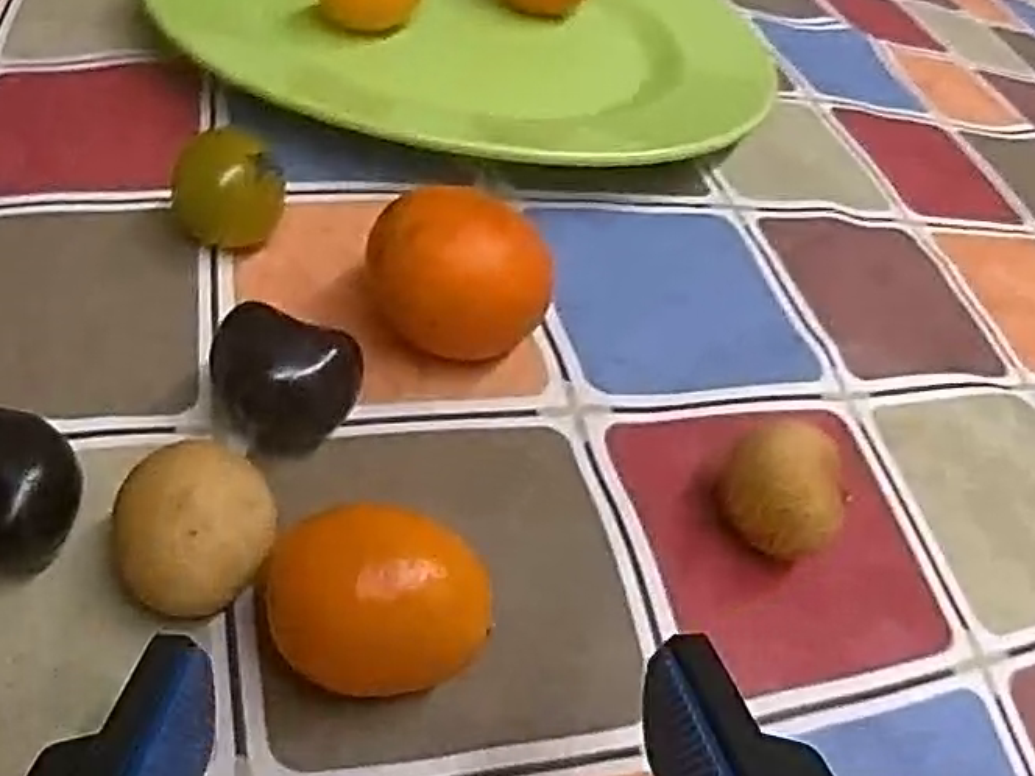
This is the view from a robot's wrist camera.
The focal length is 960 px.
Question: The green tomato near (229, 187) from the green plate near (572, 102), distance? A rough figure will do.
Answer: 131 mm

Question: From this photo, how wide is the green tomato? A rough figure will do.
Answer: 27 mm

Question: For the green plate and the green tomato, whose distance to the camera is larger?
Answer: The green plate

